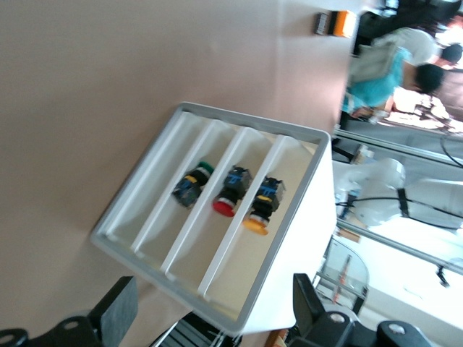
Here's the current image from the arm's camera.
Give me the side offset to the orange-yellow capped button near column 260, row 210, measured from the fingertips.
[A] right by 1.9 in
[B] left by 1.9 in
[A]
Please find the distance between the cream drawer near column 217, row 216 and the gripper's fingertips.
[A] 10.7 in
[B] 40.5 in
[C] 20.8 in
[A]
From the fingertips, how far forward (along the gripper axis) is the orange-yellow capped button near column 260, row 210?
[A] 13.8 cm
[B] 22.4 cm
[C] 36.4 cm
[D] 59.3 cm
[B]
